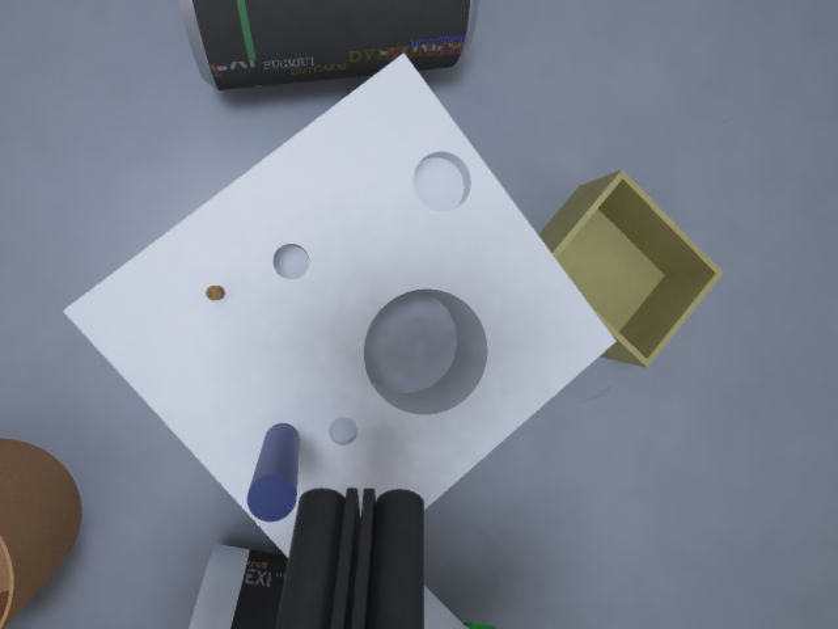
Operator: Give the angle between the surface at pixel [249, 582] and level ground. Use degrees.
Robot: 61
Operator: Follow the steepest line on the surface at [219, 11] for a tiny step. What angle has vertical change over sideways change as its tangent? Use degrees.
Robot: 37
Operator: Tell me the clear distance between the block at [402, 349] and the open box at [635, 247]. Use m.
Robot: 0.004
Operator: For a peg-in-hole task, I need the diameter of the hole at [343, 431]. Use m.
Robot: 0.010
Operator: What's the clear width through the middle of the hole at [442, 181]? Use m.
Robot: 0.022
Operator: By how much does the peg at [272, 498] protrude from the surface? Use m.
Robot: 0.058
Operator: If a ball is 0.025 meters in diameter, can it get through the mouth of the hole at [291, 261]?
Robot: no
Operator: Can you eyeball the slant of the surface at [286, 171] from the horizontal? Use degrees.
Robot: 0
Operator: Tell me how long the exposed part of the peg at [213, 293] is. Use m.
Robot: 0.008
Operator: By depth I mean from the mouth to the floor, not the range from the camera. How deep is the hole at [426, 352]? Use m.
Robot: 0.046
